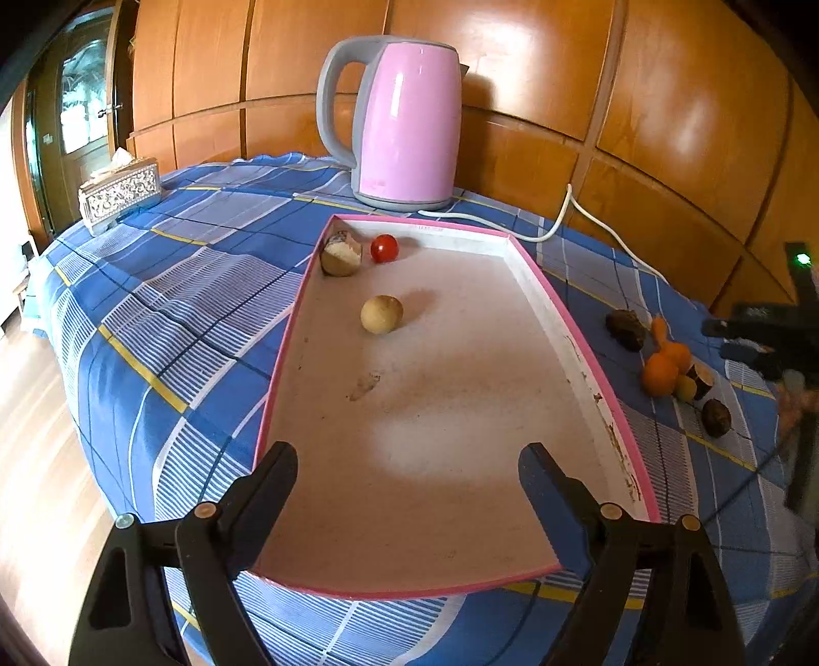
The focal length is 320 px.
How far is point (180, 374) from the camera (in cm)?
16.1
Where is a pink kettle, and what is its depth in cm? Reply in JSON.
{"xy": [402, 158], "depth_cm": 32.5}
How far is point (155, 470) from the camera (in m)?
0.127
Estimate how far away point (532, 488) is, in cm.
9.4
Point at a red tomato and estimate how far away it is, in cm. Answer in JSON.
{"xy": [385, 246], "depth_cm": 26.0}
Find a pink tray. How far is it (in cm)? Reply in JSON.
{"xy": [408, 429], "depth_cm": 16.0}
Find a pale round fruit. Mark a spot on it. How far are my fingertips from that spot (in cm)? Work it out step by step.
Where the fingertips would meet: at (406, 439), depth ≈ 13.1 cm
Pale round fruit: at (382, 313), depth ≈ 19.0 cm
Ahead = object depth − fingertip depth = 19.0 − 13.1 = 5.9 cm
Right of the fingertips ≈ -1.4 cm
Down from the fingertips ≈ -6.1 cm
Distance = √(ahead² + right² + down²) = √(5.9² + (-1.4)² + (-6.1)²) = 8.6 cm
